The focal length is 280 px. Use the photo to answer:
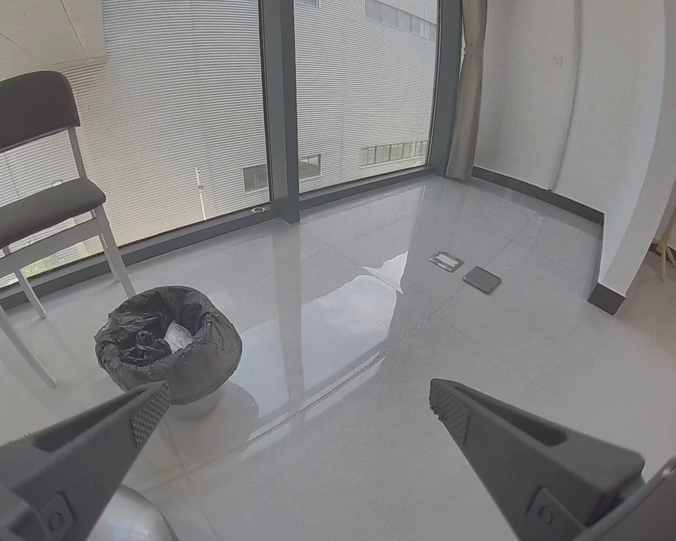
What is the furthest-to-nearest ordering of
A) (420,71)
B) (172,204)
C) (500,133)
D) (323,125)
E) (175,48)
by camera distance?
(500,133) > (420,71) > (323,125) > (172,204) > (175,48)

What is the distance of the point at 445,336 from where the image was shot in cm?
80.8

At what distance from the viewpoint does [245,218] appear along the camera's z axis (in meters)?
1.254

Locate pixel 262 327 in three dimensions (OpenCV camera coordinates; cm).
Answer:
(-22.1, 17.1, 79.0)

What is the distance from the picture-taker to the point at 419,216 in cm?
149.1

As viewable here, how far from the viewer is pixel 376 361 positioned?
726 mm

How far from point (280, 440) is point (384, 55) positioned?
1947 mm

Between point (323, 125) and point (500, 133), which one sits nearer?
point (323, 125)

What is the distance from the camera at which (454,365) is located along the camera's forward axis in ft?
2.365

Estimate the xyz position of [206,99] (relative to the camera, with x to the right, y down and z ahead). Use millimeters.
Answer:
(-534, -714, 942)

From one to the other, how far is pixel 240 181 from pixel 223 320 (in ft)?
3.040

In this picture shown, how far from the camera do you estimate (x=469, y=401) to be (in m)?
0.081

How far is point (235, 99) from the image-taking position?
3.355ft

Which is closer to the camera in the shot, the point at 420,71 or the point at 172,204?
the point at 172,204

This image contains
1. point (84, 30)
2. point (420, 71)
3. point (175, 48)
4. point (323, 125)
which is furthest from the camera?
point (420, 71)

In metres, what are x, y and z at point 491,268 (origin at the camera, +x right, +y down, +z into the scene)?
(0.650, -0.002, 1.111)

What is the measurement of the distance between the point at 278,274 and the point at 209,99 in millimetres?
796

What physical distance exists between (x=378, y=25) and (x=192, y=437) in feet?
6.767

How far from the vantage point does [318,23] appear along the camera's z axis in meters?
1.058

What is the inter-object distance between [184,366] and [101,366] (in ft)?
0.608

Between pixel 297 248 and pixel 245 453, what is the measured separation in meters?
0.813

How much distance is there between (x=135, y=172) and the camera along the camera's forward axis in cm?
88.3

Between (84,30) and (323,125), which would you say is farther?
(323,125)
